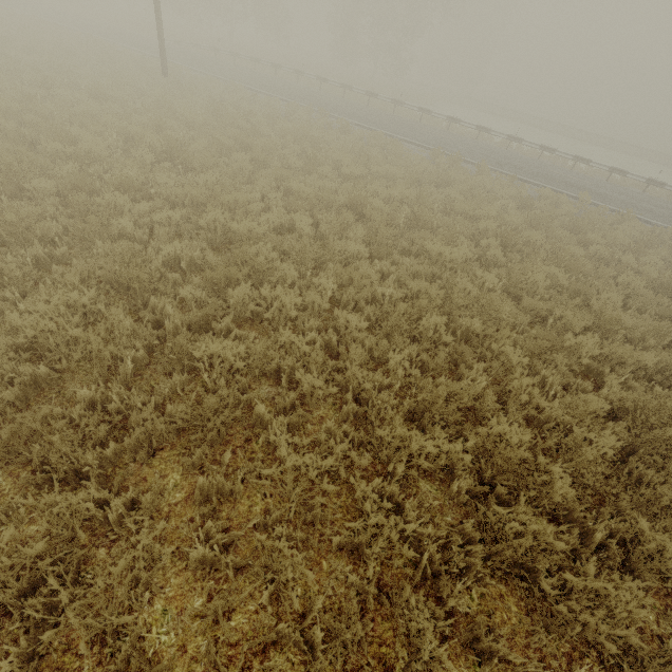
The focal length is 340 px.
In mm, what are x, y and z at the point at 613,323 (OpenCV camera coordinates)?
(5472, -240, 6691)

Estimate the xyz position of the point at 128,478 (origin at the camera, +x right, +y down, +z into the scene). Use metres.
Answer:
(-1.98, 1.35, 3.21)

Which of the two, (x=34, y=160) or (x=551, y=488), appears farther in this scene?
(x=34, y=160)

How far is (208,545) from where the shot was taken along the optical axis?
274cm

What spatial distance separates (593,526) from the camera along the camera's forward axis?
3514 millimetres

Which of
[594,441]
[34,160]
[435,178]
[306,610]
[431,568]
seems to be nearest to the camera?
[306,610]

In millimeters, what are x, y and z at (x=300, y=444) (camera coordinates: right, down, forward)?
(-365, 1115, 3476)

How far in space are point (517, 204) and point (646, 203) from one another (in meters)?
9.64

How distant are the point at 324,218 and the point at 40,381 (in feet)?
19.7

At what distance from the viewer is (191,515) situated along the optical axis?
10.1 feet

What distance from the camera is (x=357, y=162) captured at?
1216cm

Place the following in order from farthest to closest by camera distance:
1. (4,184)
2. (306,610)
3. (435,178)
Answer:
1. (435,178)
2. (4,184)
3. (306,610)

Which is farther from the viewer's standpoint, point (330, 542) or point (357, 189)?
point (357, 189)

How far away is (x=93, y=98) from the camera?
11435 millimetres

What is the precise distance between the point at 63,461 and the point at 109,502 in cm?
52

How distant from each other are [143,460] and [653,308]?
1031 cm

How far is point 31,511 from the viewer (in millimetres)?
2858

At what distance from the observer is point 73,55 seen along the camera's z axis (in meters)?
14.8

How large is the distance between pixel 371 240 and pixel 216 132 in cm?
788

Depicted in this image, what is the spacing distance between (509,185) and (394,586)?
15.1 meters

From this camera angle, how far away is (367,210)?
8223mm

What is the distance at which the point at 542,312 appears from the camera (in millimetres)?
6499
